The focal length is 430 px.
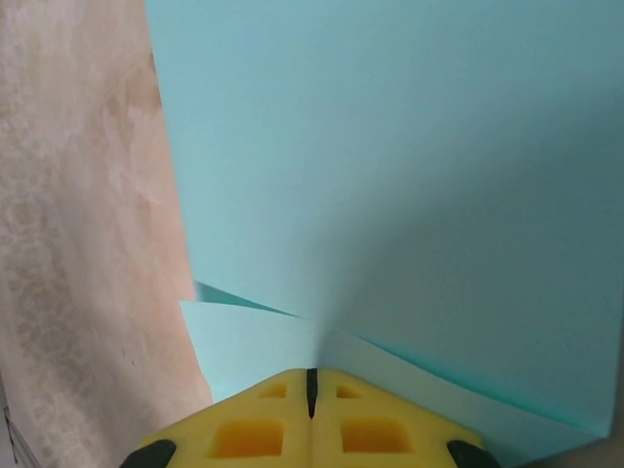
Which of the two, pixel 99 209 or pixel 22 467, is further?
pixel 22 467

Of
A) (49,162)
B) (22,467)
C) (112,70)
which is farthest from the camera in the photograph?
(22,467)

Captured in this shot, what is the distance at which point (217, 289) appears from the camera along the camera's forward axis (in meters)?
0.12

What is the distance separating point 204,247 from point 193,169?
2.2 centimetres

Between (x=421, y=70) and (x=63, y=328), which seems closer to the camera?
(x=421, y=70)

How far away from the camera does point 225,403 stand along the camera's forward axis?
0.07m

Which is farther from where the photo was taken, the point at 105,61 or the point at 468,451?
the point at 105,61

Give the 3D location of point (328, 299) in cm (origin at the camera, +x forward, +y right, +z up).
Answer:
(9.3, 0.4, -1.4)

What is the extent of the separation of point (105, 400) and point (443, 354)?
0.20m

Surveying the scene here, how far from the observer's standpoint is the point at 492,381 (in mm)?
71

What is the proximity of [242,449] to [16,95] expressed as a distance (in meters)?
0.25

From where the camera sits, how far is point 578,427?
0.205ft

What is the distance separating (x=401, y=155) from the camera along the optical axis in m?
0.07

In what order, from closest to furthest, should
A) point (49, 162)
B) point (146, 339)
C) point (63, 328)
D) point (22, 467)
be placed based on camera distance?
1. point (146, 339)
2. point (49, 162)
3. point (63, 328)
4. point (22, 467)

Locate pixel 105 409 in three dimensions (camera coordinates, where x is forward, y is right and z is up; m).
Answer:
(0.222, -0.107, -0.091)

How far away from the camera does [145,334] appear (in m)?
0.16

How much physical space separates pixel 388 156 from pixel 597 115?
1.27 inches

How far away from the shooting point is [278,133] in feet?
0.31

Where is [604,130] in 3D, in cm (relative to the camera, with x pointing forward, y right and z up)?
(5.2, 3.6, 1.3)

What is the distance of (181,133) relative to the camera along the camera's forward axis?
119 mm

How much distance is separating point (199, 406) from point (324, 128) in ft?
0.34

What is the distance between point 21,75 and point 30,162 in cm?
4.7

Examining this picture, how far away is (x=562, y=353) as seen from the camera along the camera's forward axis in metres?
0.06
